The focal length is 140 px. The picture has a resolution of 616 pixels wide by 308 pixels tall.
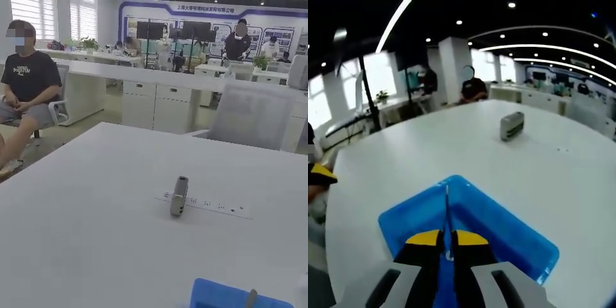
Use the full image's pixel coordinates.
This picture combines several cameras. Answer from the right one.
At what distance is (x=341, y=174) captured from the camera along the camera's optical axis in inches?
11.41

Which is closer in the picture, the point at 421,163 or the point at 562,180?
the point at 562,180

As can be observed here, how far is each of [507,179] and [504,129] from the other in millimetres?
171

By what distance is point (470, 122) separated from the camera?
552mm

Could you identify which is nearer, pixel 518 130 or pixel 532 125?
pixel 518 130

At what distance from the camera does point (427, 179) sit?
0.856ft

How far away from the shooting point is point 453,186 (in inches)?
7.22

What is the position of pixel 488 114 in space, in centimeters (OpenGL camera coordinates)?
(13.9, 20.6, -66.9)

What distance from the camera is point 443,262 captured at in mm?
123

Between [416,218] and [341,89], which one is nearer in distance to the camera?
[416,218]

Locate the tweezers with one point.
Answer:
(447, 205)

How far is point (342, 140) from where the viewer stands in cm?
275.6

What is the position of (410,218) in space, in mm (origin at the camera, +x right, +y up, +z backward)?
(-66, -84, -154)

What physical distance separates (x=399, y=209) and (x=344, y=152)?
53.3 centimetres

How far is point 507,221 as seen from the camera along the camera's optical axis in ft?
0.414

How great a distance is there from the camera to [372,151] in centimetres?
40.1

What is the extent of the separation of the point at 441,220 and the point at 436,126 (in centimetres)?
42.4

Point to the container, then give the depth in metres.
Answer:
(501,227), 0.135 metres
